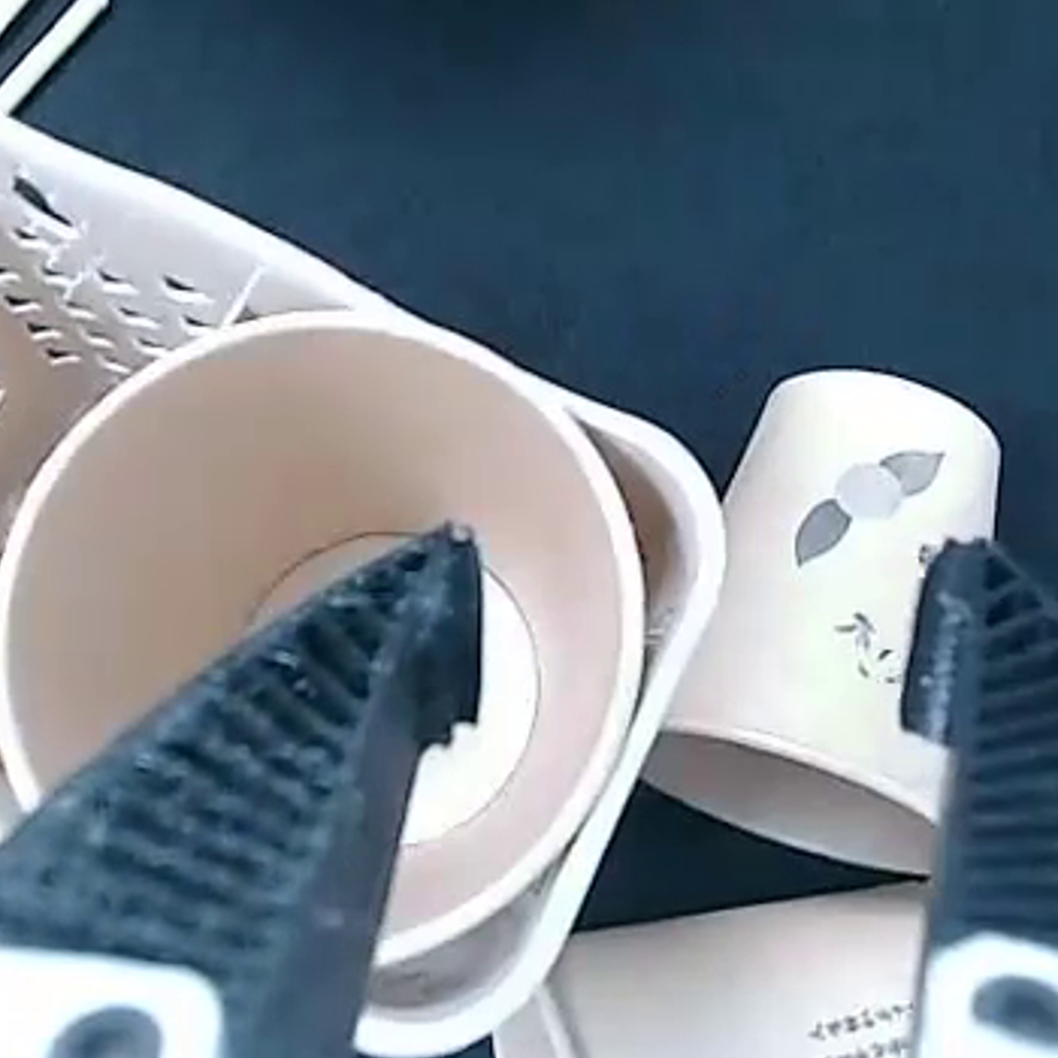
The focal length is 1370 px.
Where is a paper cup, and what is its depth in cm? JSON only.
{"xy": [866, 473], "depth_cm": 26.3}
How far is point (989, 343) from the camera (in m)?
0.338
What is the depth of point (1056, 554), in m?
0.323
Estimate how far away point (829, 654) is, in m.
0.242
